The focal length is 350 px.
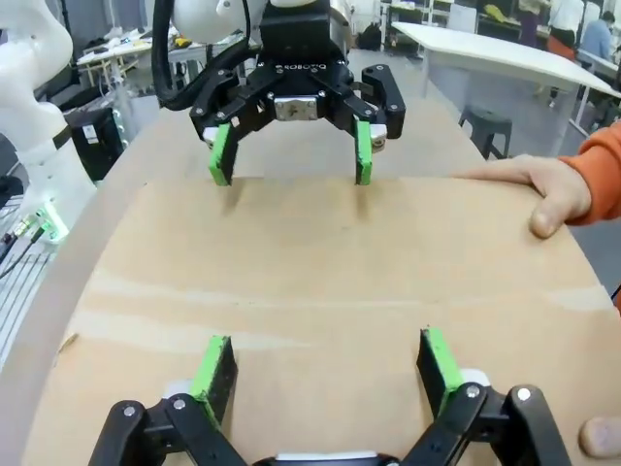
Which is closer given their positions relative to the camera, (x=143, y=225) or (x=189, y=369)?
(x=189, y=369)

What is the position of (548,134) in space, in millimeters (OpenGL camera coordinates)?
(1467, 658, -1754)

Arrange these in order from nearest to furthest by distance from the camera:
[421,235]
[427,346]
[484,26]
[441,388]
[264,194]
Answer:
[441,388]
[427,346]
[421,235]
[264,194]
[484,26]

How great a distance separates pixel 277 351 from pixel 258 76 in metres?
0.20

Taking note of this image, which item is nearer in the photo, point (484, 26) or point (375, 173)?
point (375, 173)

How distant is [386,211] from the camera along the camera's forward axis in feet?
0.77

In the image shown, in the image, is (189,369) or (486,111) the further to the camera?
(486,111)

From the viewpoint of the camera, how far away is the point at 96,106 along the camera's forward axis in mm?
1753

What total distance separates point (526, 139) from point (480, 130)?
0.40 m

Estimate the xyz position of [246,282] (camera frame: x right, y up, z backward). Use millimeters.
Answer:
(-37, -24, -199)

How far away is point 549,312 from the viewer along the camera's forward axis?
171 millimetres

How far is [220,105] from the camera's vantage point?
0.25 m

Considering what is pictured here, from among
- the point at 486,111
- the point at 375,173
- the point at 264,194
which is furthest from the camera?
the point at 486,111

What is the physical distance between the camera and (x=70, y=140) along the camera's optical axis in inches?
20.26

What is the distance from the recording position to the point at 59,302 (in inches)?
12.06

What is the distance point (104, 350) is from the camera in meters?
0.16

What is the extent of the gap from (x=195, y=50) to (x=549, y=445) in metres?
1.92

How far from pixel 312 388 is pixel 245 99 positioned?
0.19 meters

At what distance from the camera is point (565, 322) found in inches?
6.45

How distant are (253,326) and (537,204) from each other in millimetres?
236

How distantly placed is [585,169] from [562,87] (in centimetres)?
144.7

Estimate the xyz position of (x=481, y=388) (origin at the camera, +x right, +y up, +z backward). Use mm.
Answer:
(53, -46, -94)

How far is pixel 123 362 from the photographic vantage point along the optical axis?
160 millimetres
